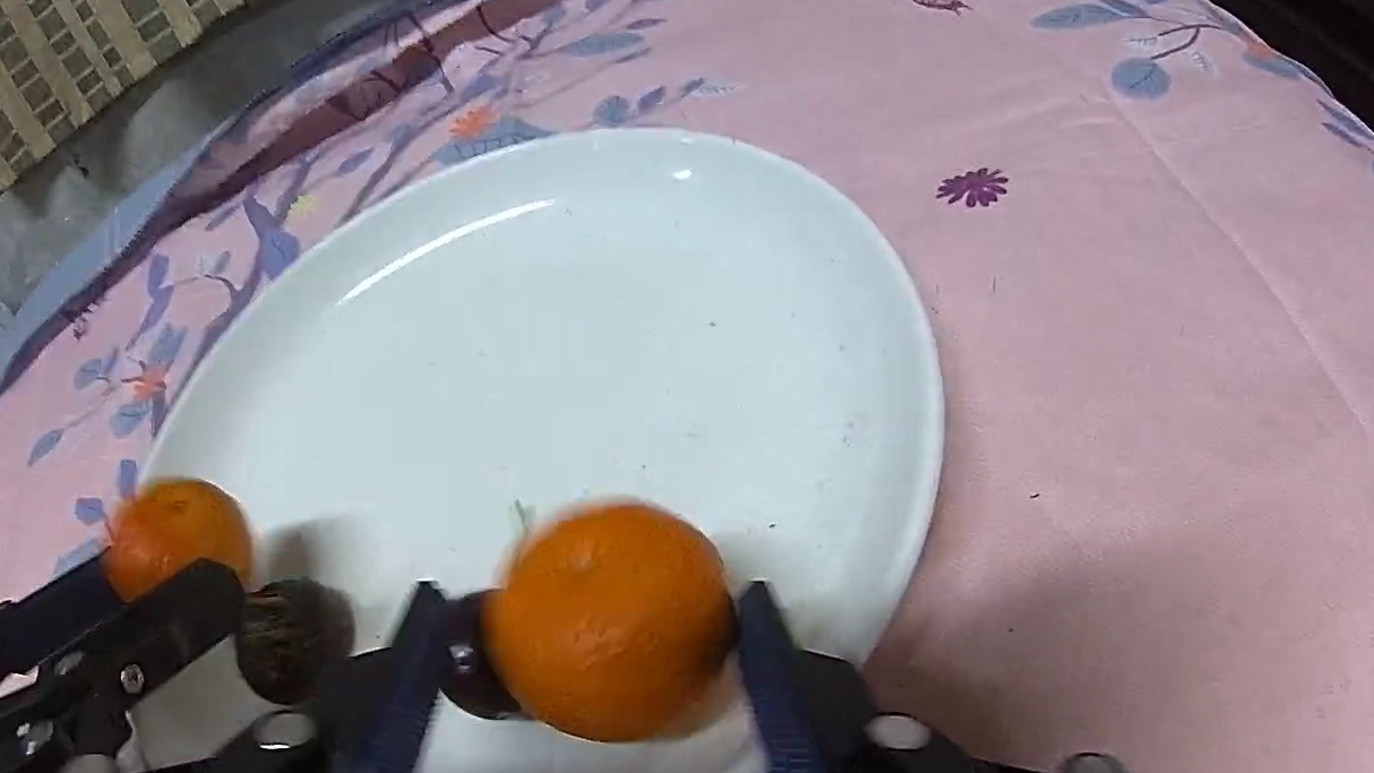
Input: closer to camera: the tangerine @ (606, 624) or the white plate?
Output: The tangerine, I think.
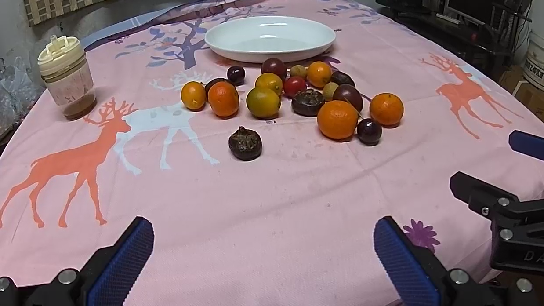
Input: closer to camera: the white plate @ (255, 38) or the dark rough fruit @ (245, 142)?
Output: The dark rough fruit, I think.
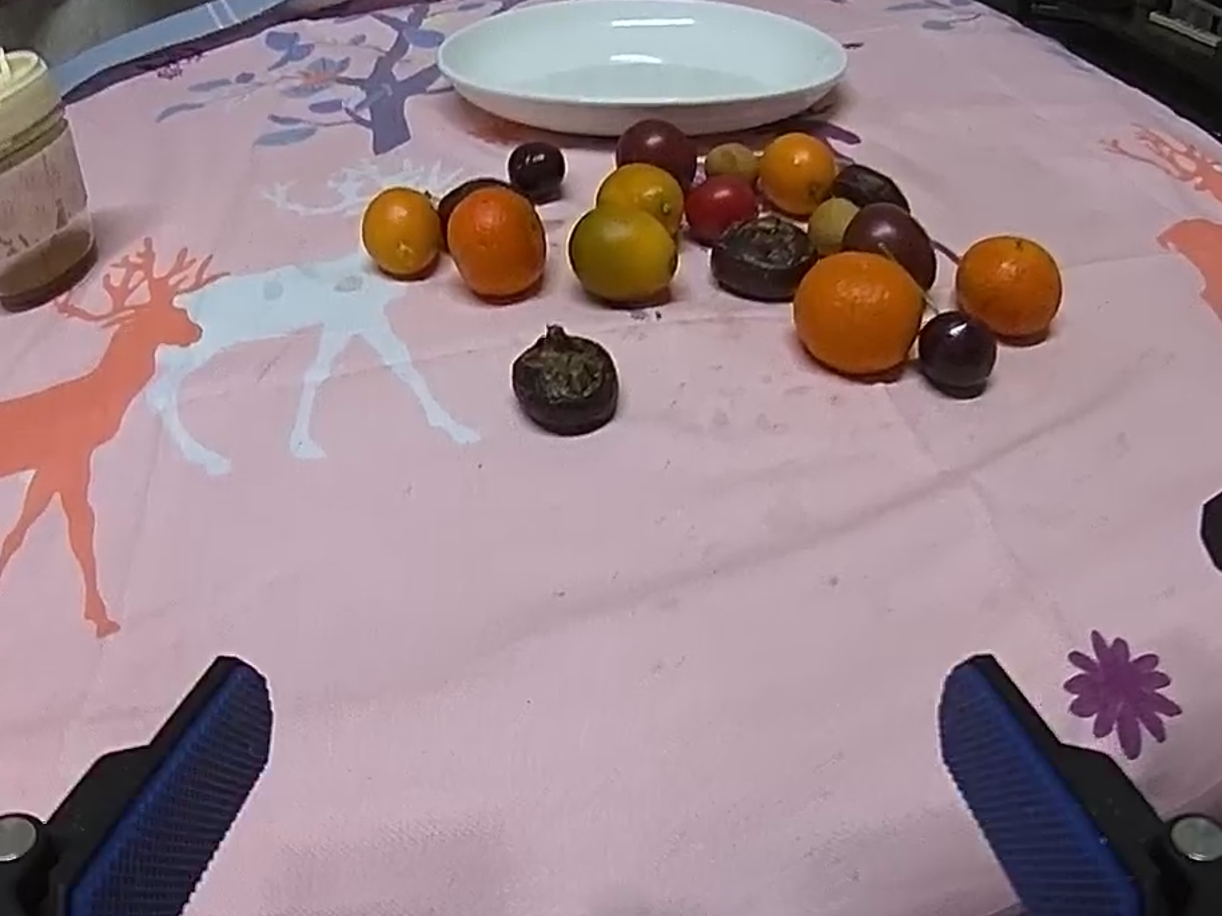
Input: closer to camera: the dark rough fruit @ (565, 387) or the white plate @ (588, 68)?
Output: The dark rough fruit, I think.
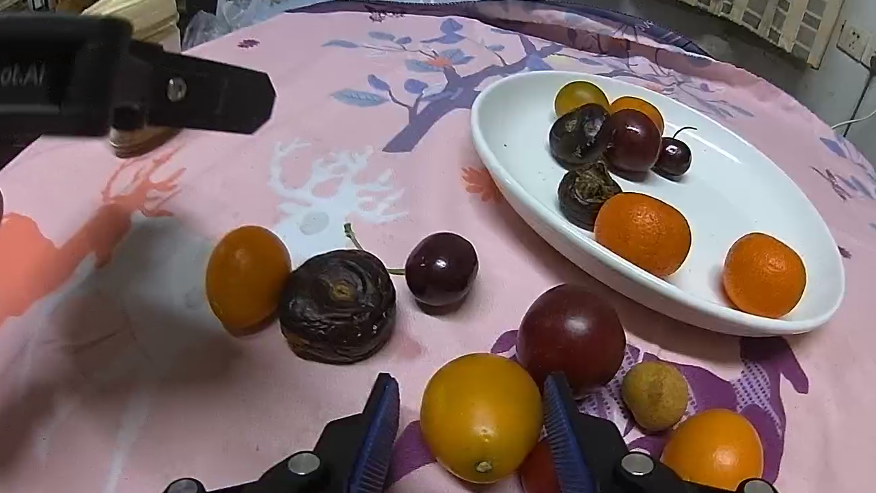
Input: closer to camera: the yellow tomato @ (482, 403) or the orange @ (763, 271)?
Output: The yellow tomato, I think.
